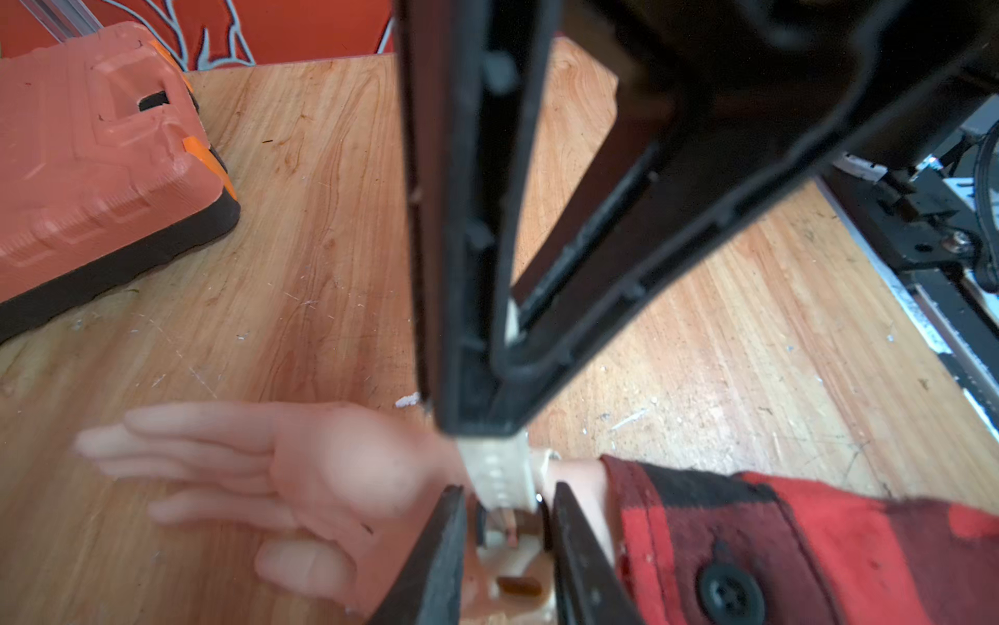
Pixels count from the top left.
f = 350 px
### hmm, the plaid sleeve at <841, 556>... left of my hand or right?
right

